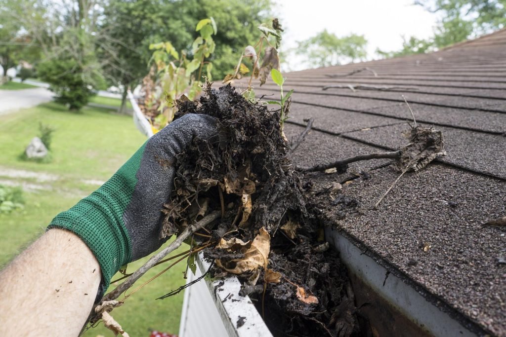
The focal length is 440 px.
What's the z-distance of the green and gray work glove from the camera? No need to be exact.
About 422 millimetres.
Could you estimate how far the glove cuff is from the camera? No need to be exact.
Its depth is about 403 millimetres.
From the camera, how far is the twig near x=161, y=255? No need to be exact.
It's about 407 millimetres away.
Distance of the decaying leaf near x=250, y=255 relative to the glove cuff near x=99, y=229? No need to be exact.
That's roughly 140 millimetres.
Estimate how far from the lens the decaying leaf near x=250, y=255 is. No need to be exact.
Close to 387 millimetres.
Estimate the real-world distance between the twig near x=161, y=255 and the green and gray work glove near x=134, y=198. No need to be exact.
They're about 61 millimetres apart.
